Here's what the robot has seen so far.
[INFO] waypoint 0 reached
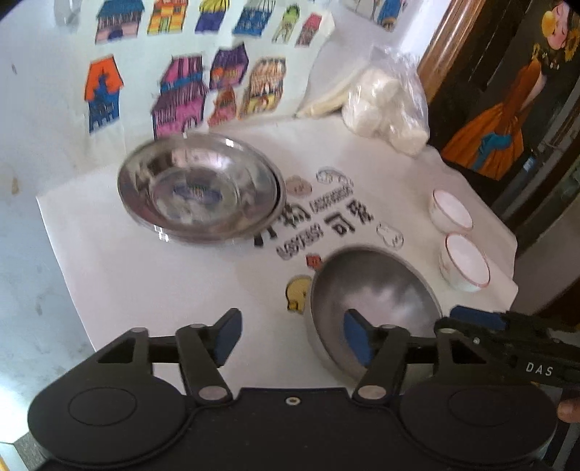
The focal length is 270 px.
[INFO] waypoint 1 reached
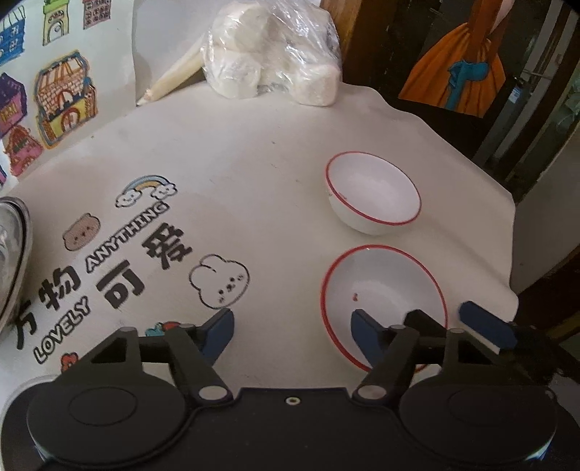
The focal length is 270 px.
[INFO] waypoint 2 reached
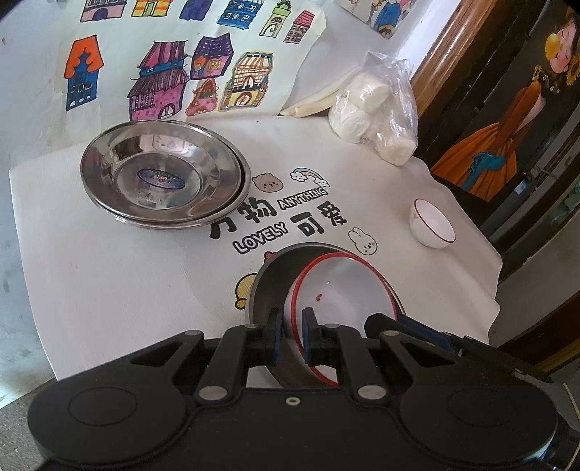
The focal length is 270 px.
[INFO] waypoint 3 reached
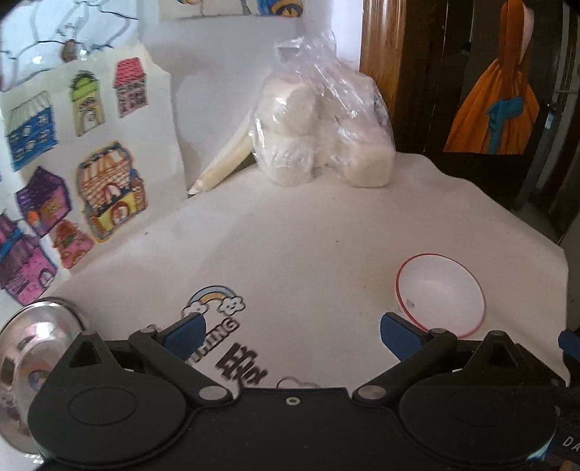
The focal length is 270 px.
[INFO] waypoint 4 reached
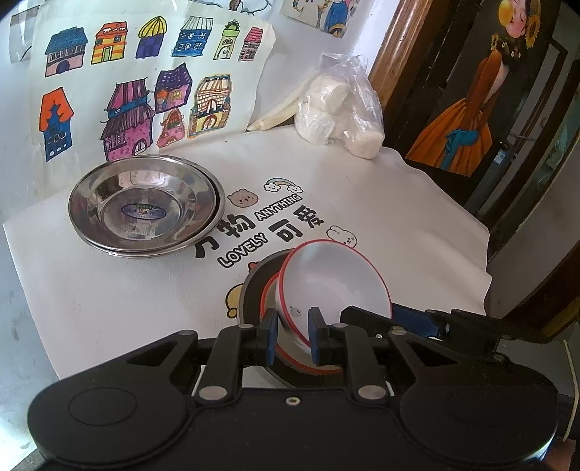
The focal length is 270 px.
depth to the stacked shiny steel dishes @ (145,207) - 26.1cm
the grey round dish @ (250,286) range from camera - 19.0cm
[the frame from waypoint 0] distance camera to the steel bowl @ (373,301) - 22.0cm
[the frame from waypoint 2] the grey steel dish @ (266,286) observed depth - 16.7cm
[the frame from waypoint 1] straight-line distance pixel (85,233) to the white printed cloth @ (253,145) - 19.4cm
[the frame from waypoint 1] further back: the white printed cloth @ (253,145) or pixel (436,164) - pixel (436,164)
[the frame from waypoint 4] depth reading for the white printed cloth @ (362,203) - 42.1cm
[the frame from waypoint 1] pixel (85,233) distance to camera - 18.1cm
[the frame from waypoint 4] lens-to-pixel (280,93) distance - 48.3cm
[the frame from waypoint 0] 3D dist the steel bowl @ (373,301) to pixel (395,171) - 33.0cm
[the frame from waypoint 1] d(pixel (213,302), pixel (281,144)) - 19.6cm
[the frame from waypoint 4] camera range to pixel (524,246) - 115.3cm
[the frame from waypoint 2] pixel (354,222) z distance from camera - 34.1cm
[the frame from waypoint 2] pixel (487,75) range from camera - 57.6cm
